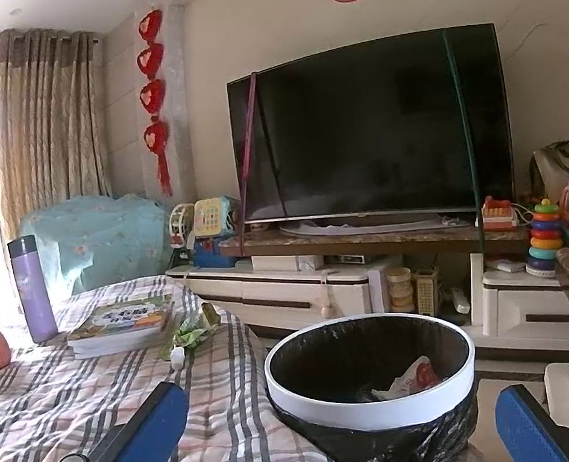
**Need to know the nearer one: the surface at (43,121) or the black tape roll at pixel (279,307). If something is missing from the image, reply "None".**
None

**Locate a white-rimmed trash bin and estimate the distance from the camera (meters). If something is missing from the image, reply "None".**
(370,377), 0.41 metres

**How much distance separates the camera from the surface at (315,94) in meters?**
1.47

